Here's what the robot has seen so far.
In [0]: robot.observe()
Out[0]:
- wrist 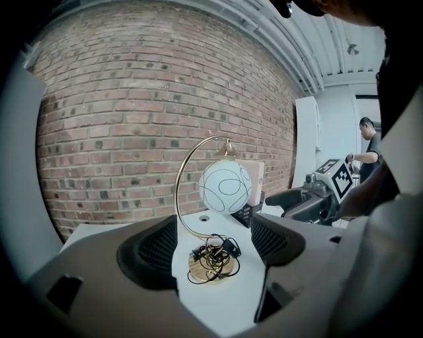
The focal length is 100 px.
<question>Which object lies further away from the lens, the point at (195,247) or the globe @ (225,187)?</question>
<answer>The point at (195,247)</answer>
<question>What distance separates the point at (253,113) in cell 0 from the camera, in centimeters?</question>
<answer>67.5 centimetres</answer>
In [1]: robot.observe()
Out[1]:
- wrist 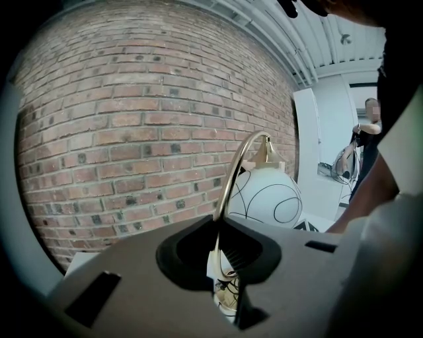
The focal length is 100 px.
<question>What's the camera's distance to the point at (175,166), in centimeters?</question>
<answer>37.7 centimetres</answer>
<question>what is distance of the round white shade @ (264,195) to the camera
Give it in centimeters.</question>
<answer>11.5 centimetres</answer>
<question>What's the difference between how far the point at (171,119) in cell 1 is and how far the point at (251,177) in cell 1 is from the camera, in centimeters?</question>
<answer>20.5 centimetres</answer>
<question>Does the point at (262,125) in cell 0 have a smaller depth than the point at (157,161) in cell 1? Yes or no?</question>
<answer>No</answer>
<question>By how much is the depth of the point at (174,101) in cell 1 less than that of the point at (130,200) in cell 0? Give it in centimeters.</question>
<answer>5.2 centimetres</answer>
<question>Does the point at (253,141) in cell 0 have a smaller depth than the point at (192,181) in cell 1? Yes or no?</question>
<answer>No</answer>
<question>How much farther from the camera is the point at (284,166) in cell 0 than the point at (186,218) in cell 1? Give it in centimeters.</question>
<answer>63.5 centimetres</answer>
